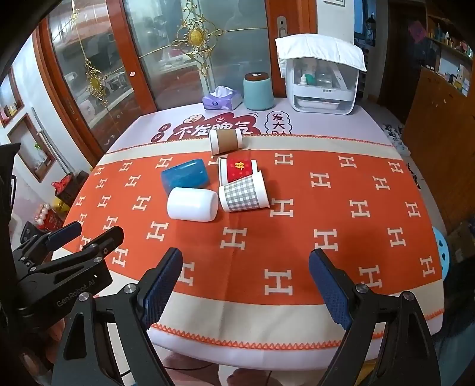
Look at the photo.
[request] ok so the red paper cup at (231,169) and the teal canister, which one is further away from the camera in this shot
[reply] teal canister
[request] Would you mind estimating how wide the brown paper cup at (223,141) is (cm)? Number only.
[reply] 8.5
